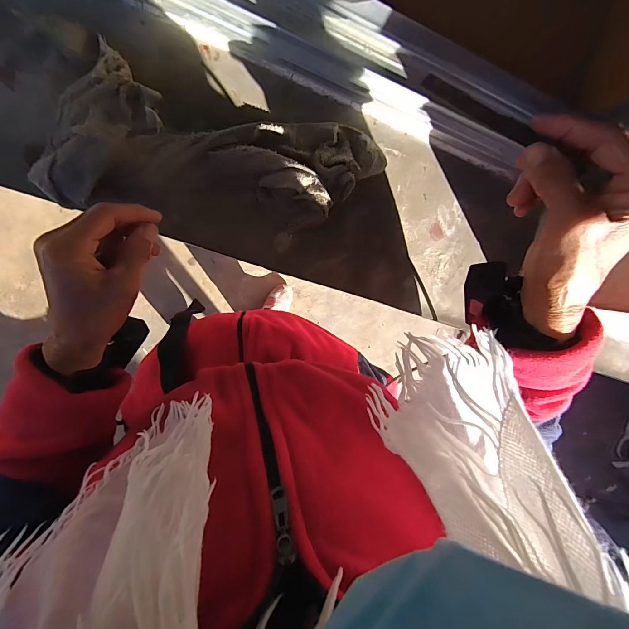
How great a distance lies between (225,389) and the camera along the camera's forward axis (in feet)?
0.932

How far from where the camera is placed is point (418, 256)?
419 millimetres

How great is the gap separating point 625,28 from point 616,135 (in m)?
0.309

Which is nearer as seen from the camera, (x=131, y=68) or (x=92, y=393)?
(x=92, y=393)

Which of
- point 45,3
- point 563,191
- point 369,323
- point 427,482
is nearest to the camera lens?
point 427,482

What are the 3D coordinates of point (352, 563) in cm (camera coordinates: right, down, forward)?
(1.8, 11.8, 16.1)

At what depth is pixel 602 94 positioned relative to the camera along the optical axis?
37.7 centimetres

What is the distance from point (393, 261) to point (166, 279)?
42.60 inches

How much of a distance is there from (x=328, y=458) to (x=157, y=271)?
1220 millimetres

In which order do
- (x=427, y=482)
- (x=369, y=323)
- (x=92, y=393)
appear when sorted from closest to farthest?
1. (x=427, y=482)
2. (x=92, y=393)
3. (x=369, y=323)

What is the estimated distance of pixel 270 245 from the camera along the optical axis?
0.389m

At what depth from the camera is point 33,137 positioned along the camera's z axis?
0.324 m

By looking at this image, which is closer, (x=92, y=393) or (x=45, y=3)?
(x=92, y=393)

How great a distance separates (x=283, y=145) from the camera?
35.7cm

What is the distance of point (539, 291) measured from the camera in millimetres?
245

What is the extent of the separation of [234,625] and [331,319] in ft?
4.259

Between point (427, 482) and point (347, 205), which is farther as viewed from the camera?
point (347, 205)

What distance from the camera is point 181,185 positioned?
0.338m

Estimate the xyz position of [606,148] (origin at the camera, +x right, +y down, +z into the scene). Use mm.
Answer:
(175, -99, 203)

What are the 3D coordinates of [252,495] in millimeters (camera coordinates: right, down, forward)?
(-35, 101, 189)

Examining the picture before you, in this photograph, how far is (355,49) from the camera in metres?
0.338

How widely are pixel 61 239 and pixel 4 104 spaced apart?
0.199 metres

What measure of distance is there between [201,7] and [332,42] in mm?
123
